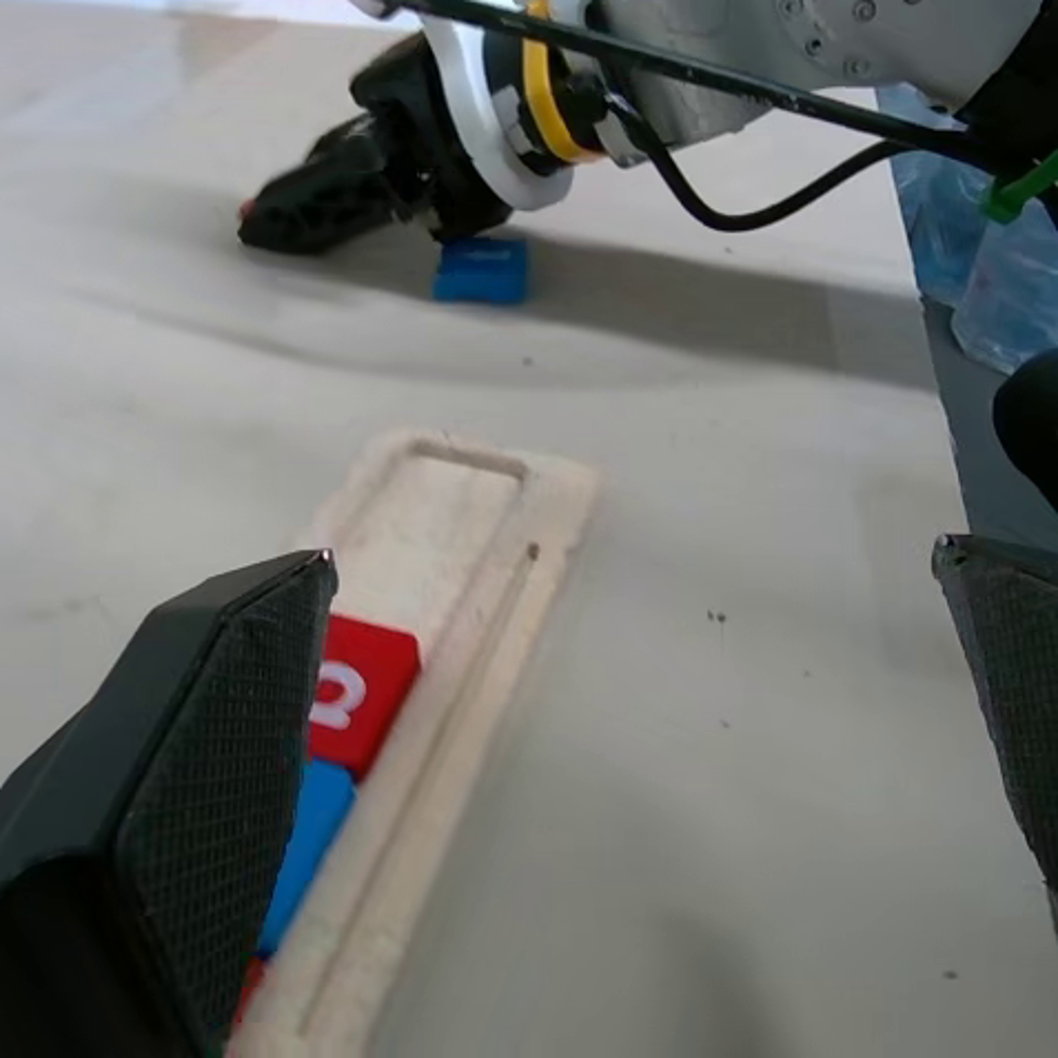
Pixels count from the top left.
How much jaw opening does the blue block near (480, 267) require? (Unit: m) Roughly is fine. 0.03 m wide.
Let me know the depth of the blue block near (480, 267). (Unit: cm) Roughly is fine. 29 cm from the camera.
